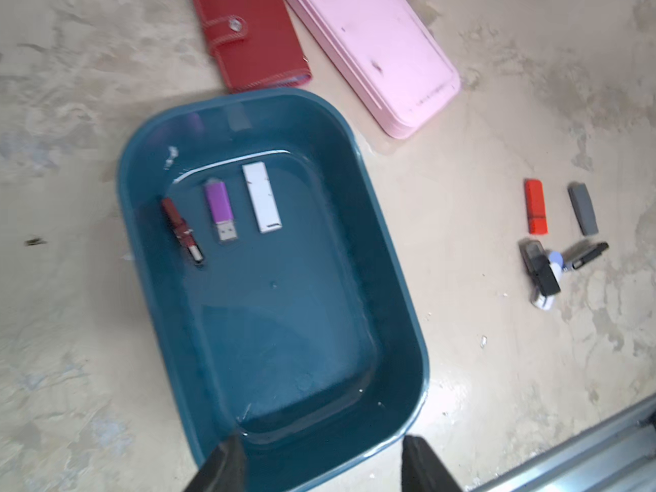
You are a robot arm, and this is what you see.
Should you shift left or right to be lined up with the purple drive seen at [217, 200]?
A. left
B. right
A
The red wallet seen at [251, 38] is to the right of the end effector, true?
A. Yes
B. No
B
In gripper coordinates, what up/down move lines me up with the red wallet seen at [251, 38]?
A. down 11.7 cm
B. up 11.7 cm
B
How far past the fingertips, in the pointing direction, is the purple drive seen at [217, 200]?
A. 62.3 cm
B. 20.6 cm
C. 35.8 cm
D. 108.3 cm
B
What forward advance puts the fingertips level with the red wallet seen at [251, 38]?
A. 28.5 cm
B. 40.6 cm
A
